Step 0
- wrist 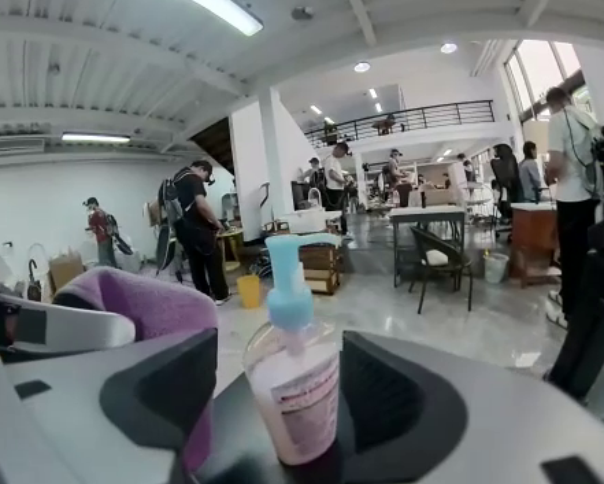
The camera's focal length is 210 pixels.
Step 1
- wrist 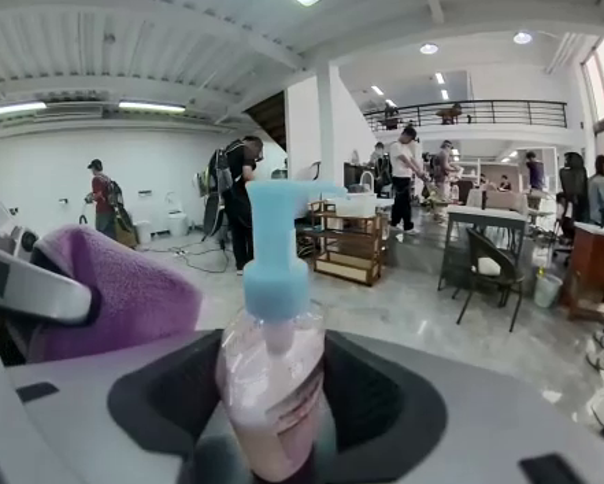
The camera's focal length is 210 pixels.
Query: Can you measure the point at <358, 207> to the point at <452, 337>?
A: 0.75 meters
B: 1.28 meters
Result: B: 1.28 meters
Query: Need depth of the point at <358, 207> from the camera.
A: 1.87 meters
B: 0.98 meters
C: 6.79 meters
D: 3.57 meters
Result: A: 1.87 meters
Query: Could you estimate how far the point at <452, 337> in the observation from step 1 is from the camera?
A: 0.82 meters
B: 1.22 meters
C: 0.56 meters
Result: B: 1.22 meters
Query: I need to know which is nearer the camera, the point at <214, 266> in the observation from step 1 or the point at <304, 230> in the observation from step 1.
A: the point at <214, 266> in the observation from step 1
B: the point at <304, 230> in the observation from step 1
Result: A: the point at <214, 266> in the observation from step 1
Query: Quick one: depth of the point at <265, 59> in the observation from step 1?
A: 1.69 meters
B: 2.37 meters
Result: B: 2.37 meters
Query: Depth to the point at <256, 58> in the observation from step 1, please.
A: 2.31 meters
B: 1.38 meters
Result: A: 2.31 meters
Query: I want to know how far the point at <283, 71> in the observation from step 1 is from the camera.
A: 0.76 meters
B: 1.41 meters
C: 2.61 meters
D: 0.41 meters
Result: C: 2.61 meters
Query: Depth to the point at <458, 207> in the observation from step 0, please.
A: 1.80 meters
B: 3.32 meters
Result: A: 1.80 meters
